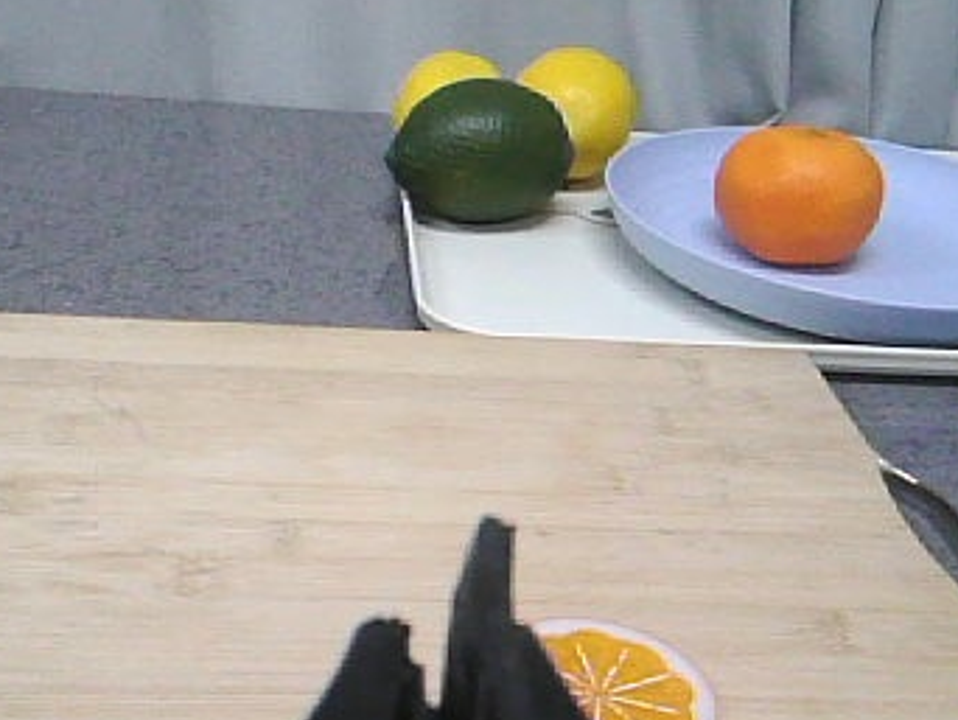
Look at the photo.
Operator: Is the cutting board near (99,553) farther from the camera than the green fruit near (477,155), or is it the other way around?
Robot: the green fruit
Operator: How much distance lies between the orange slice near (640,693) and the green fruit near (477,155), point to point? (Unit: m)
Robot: 0.34 m
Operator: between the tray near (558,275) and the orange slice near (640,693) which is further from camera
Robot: the tray
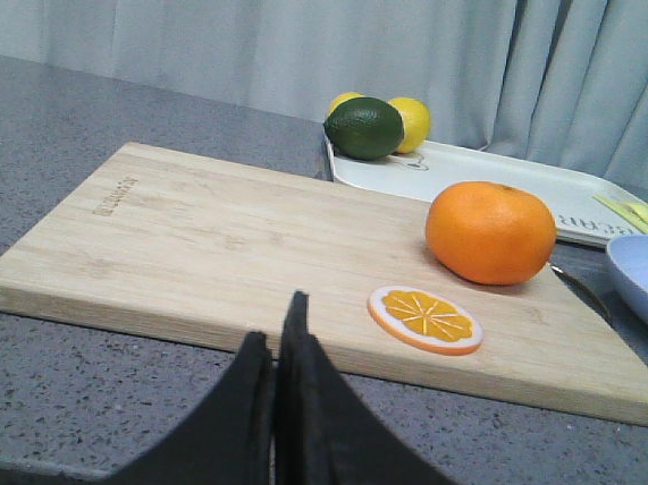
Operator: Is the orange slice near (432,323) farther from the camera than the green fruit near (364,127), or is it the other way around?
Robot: the green fruit
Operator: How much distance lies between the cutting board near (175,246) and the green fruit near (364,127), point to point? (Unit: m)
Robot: 0.33 m
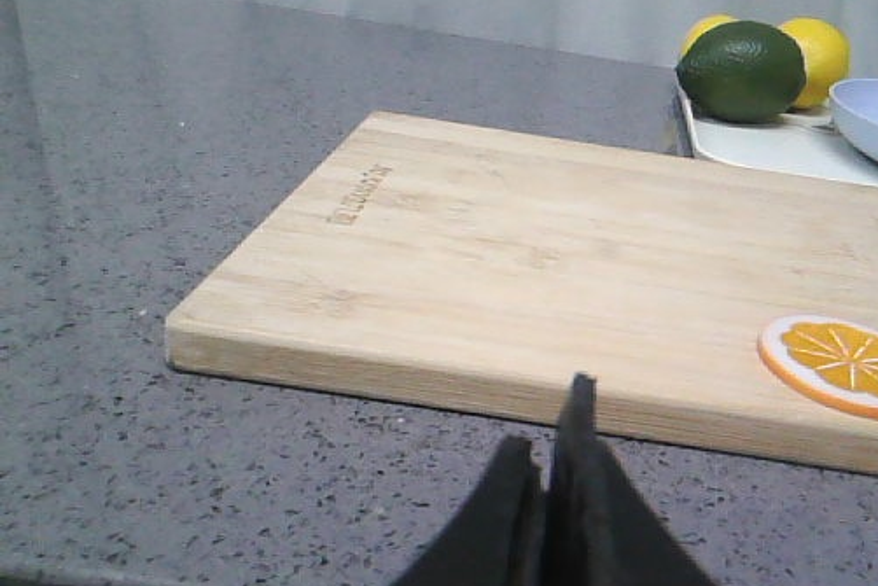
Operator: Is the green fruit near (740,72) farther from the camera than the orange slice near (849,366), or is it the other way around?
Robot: the green fruit
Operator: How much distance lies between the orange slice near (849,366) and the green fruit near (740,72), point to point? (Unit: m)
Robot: 0.34 m
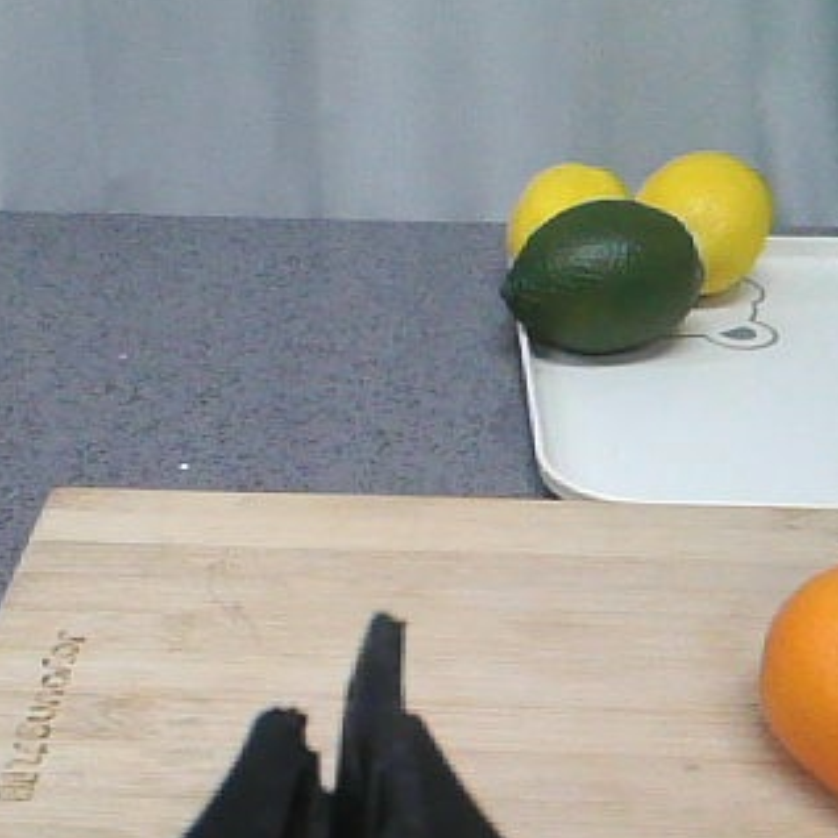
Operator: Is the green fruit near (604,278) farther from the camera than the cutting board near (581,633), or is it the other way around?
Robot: the green fruit
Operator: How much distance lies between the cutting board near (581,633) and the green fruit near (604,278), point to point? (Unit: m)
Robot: 0.21 m
